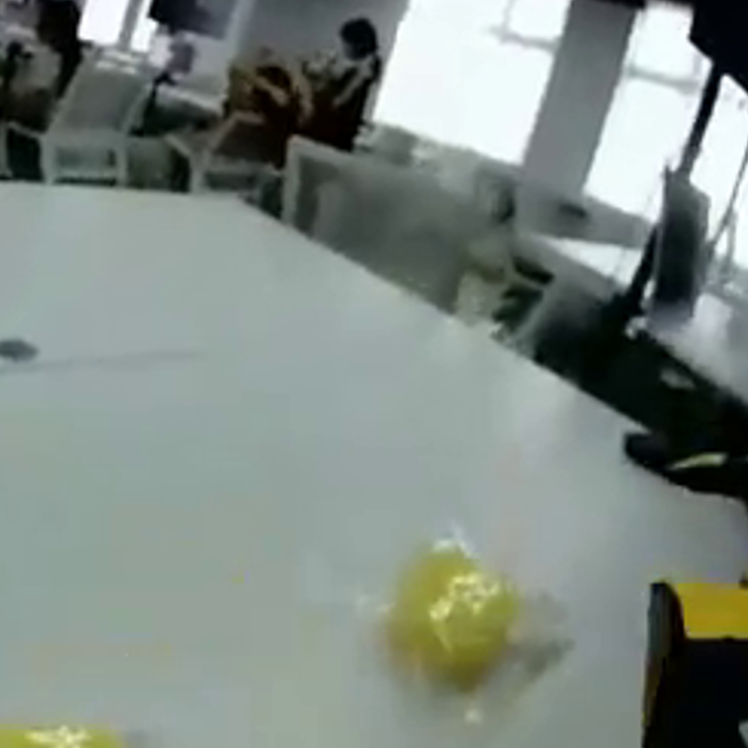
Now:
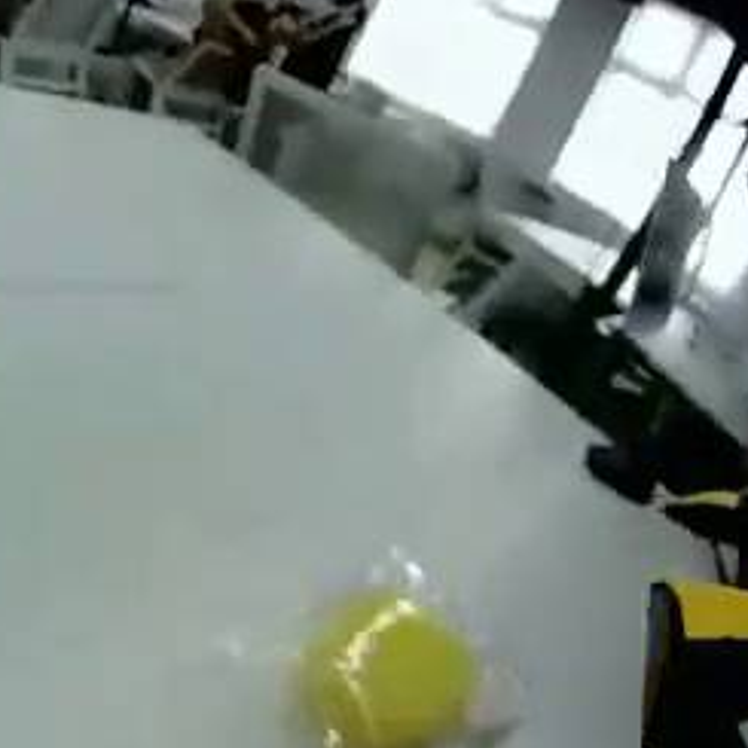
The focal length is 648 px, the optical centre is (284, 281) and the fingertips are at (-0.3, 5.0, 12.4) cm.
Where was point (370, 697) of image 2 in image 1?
[438, 624]
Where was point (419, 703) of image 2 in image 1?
[473, 632]
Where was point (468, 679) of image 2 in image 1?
[510, 610]
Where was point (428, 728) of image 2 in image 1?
[485, 651]
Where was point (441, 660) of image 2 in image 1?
[486, 599]
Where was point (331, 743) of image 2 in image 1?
[412, 670]
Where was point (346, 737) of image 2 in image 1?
[425, 659]
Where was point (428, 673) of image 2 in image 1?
[476, 609]
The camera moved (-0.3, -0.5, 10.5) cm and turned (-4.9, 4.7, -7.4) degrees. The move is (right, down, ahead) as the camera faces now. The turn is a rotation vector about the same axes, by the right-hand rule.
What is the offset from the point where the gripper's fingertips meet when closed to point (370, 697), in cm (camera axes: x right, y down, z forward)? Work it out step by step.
In image 1: (438, 624)
Lens distortion: too large to triangulate
Depth by eye ≈ 22.8 cm
Right of the camera ≈ 3.6 cm
Down from the camera ≈ 17.4 cm
From the fingertips = (right, down, depth) - fingertips = (3.6, 17.4, 22.8) - (-0.3, 5.0, 12.4) = (3.9, 12.4, 10.4) cm
Between the fingers? no
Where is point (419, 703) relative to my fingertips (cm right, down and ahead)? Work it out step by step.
In image 1: (473, 632)
Lens distortion: too large to triangulate
Depth by eye ≈ 23.4 cm
Right of the camera ≈ 5.9 cm
Down from the camera ≈ 18.4 cm
From the fingertips = (right, down, depth) - fingertips = (5.9, 18.4, 23.4) - (-0.3, 5.0, 12.4) = (6.2, 13.4, 11.0) cm
Between the fingers? no
